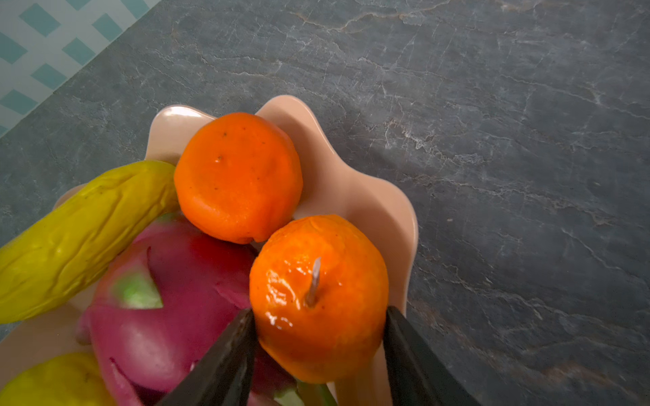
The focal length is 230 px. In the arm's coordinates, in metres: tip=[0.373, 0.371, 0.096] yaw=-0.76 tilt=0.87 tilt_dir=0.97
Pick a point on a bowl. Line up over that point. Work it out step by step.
Bowl: at (357, 196)
Going straight down, the gripper lands at: (317, 323)
Error right in the image ≈ 0.020 m
Error up in the image ≈ 0.062 m
Image right, in the arm's axes = (cos(yaw), sin(yaw)) = (cos(-0.76), sin(-0.76)) = (0.725, -0.689)
Image up, in the arm's axes = (-sin(yaw), cos(yaw)) = (0.689, 0.725)
Move = error right * image right + error up * image up = 0.020 * (0.725, -0.689) + 0.062 * (0.689, 0.725) = (0.057, 0.031) m
New position = tip + move = (0.373, 0.371) + (0.057, 0.031) = (0.430, 0.402) m
Distance to move = sqrt(0.057^2 + 0.031^2) = 0.065 m
Already lined up (within 0.02 m)? 0.065 >= 0.02, so no
